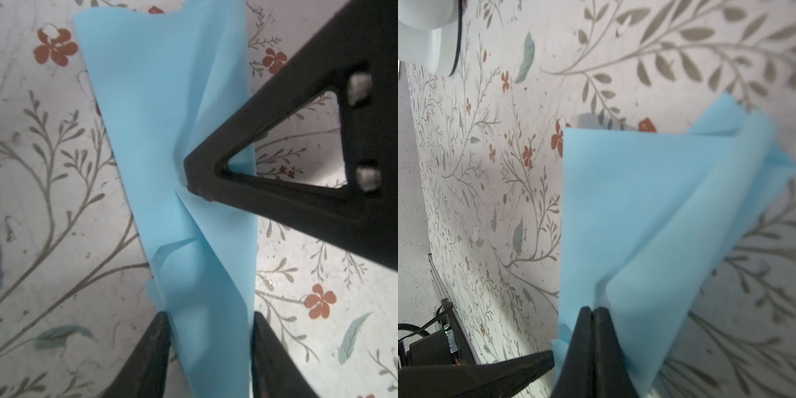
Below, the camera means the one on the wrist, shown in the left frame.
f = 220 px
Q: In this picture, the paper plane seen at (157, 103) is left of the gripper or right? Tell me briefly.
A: left
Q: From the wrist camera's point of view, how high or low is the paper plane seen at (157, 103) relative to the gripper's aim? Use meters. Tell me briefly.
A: 0.078 m up in the tool frame.
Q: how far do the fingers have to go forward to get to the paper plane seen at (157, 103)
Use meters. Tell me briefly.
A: Roughly 0.049 m ahead of the tips.
